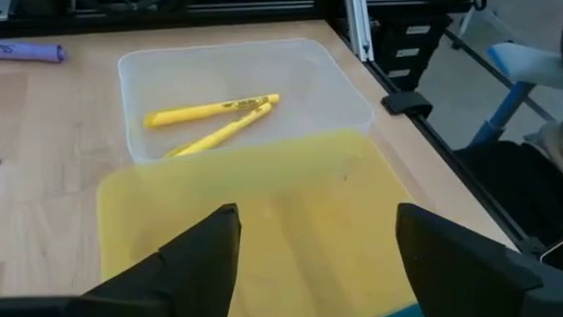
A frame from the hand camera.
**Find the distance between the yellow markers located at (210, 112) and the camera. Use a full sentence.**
The scene depth at the yellow markers located at (210, 112) is 34.9 centimetres.

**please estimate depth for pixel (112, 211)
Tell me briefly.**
From the lens, pixel (112, 211) is about 22.1 centimetres away.

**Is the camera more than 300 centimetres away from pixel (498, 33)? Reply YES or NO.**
NO.

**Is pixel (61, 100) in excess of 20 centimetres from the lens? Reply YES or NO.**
YES.

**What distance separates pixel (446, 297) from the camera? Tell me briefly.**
The depth of pixel (446, 297) is 8.0 centimetres.

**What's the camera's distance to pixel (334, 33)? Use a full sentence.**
The estimated depth of pixel (334, 33) from the camera is 49.8 centimetres.

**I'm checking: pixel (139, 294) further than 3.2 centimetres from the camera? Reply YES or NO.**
YES.

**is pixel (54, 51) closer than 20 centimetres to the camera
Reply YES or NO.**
NO.

